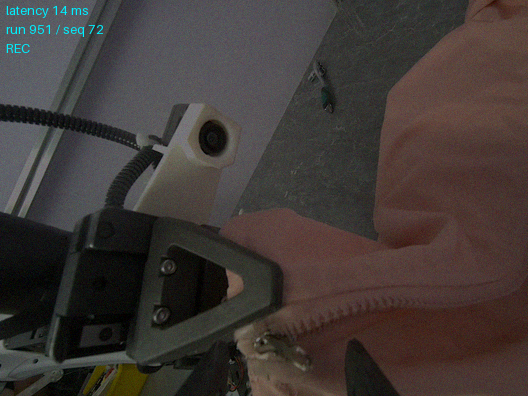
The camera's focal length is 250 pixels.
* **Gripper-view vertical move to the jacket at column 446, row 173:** up
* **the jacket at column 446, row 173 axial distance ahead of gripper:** 0.173 meters
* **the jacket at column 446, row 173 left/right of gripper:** right
